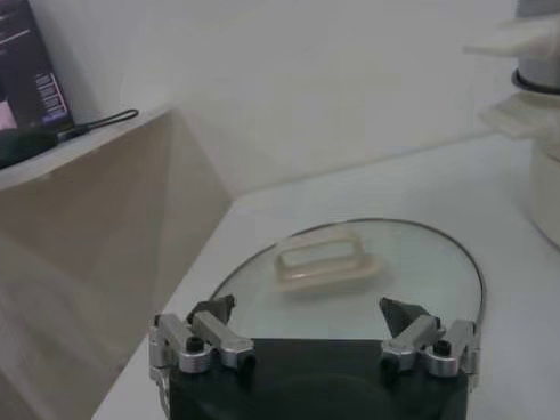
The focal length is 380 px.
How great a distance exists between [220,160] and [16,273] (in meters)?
0.643

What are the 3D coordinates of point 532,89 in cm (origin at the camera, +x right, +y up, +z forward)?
(19.4, 9.2, 27.9)

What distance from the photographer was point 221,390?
0.135m

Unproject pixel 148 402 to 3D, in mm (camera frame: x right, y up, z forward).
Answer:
(-115, -169, 331)

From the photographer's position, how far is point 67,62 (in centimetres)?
69.7

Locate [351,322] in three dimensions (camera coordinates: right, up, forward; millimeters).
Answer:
(65, -101, 334)

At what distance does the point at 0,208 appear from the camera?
0.867 meters

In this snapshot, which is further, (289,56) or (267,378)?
(289,56)

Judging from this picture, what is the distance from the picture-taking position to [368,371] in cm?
14.5

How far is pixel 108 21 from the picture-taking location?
652 mm

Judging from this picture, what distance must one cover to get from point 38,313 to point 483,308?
3.541ft

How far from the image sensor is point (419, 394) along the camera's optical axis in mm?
132

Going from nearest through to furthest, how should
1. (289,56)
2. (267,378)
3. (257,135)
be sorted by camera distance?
(267,378) → (289,56) → (257,135)

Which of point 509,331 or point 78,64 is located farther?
point 78,64

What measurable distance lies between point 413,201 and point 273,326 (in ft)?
0.839

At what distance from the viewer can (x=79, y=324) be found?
0.986 meters

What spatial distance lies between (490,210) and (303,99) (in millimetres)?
357

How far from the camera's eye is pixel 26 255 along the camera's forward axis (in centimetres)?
91.8

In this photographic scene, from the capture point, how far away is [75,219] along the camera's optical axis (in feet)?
2.763

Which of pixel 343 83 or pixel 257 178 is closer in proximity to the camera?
pixel 343 83

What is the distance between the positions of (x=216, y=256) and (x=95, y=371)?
0.779 m

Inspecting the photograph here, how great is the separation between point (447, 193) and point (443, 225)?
76 millimetres

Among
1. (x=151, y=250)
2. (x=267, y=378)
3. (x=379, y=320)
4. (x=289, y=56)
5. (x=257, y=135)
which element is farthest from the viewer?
(x=151, y=250)
